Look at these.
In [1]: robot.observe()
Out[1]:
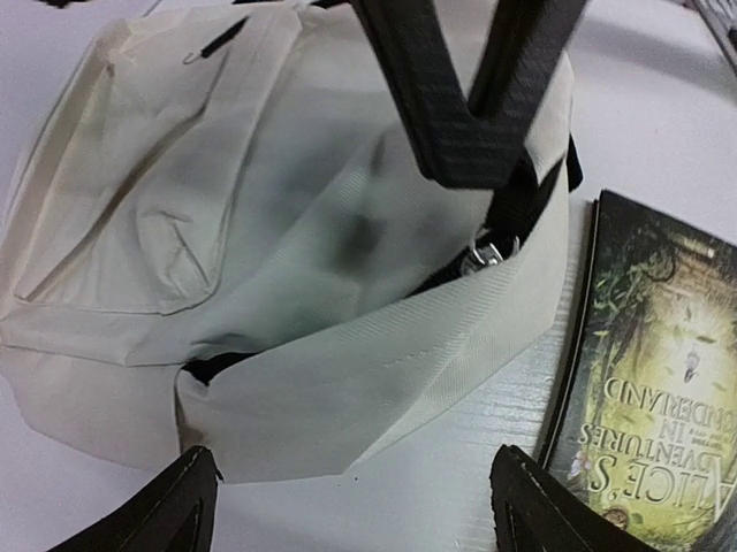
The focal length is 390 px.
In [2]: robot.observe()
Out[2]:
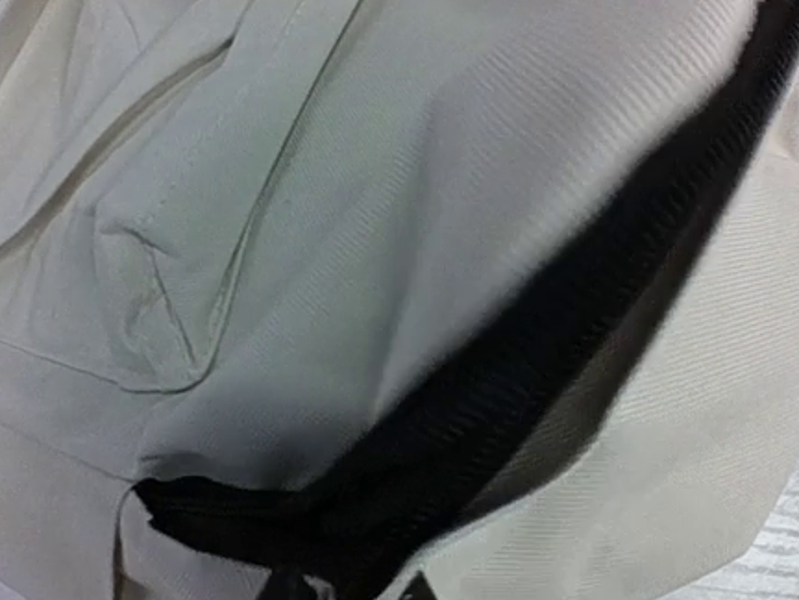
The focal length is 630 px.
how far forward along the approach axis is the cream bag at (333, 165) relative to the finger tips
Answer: 114 millimeters.
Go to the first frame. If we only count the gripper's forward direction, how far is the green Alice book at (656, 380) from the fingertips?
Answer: 51 millimeters.
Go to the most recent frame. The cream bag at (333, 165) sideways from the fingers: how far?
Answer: 6 millimeters to the left.
